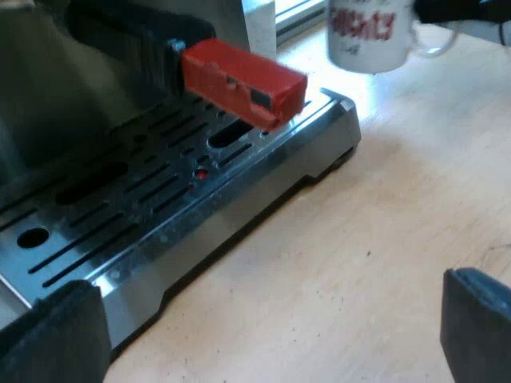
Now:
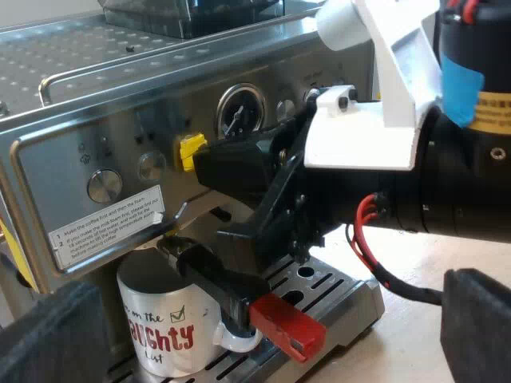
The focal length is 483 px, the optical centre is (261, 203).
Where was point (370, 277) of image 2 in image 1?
[346, 96]
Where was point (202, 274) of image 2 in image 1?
[105, 20]
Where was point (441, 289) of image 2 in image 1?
[424, 117]
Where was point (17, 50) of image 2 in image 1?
out of view
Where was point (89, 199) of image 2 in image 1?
out of view
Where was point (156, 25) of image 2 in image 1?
out of view
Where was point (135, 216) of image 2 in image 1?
out of view
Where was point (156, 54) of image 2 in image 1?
out of view
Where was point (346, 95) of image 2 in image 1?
out of view
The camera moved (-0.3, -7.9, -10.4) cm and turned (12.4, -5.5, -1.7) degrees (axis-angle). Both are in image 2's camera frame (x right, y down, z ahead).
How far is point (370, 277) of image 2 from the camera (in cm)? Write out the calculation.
Same point in image 1: (346, 96)
Lens distortion: small
With the camera's turn undone = (346, 96) rotated by (-12.4, 5.5, 1.7) degrees = (394, 204)
Parallax in y = 204 − 277 = -73 px
Pixels from centre = 204 − 203 = 1 px
Depth = (focal length × move down − pixels from centre × move ahead) ÷ parallax = (483 × (-7.9) − 1 × (-10.4)) ÷ (-73) = (-3815.7 − (-10.4)) ÷ (-73) = -3805.3 ÷ (-73) = 52.1 cm
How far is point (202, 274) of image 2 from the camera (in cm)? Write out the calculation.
Same point in image 1: (105, 20)
Lens distortion: small
With the camera's turn undone = (105, 20) rotated by (-12.4, 5.5, 1.7) degrees = (166, 132)
Parallax in y = 132 − 274 = -142 px
Pixels from centre = 132 − 203 = -71 px
Depth = (focal length × move down − pixels from centre × move ahead) ÷ parallax = (483 × (-7.9) − (-71) × (-10.4)) ÷ (-142) = (-3815.7 − 738.4) ÷ (-142) = -4554.1 ÷ (-142) = 32.1 cm
